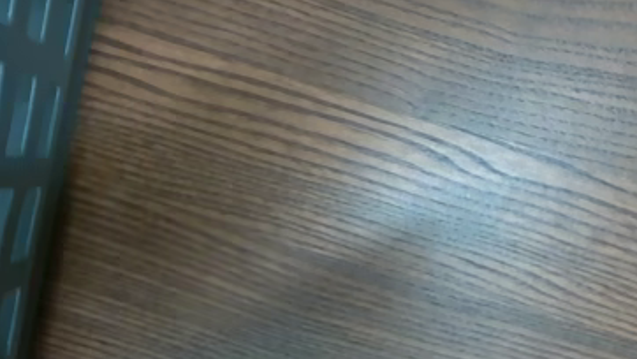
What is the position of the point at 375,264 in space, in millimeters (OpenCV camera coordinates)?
(27, 39, 262)

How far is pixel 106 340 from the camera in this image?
0.269 metres

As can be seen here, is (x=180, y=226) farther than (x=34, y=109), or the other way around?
(x=180, y=226)

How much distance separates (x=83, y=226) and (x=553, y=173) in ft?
0.706

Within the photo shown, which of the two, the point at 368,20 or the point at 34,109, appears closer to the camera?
the point at 34,109

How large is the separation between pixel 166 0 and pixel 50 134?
3.03 inches

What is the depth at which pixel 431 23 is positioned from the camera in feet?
0.862

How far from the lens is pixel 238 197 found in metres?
0.266

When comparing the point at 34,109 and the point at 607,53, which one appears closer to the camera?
the point at 34,109

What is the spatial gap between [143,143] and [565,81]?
196 mm

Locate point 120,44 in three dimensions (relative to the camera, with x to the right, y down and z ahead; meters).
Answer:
(-0.086, -0.060, 0.271)

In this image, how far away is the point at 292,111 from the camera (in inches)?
10.46

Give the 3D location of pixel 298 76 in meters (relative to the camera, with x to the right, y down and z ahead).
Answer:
(-0.008, -0.047, 0.266)

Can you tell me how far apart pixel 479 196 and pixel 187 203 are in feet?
0.436

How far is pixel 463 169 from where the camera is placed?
260mm

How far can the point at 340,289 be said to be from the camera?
0.263m

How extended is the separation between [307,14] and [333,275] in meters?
0.119

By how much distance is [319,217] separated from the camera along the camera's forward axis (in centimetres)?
26.4

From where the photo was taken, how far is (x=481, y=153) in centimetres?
26.0

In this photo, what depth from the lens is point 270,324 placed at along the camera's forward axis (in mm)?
264

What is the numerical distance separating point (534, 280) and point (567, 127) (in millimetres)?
74
